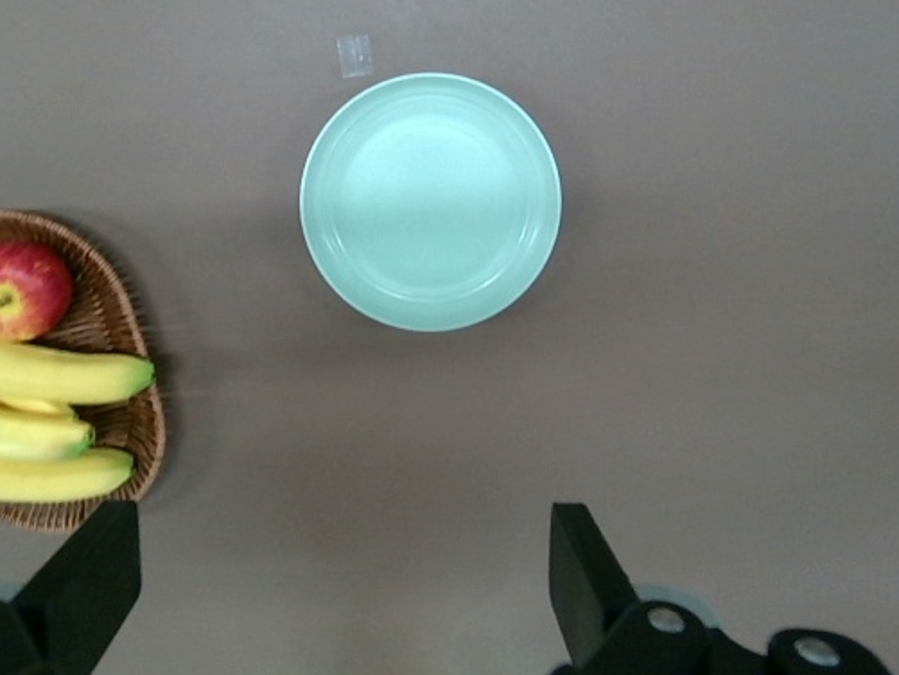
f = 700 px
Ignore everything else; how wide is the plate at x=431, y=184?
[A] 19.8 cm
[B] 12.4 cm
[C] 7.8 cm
A
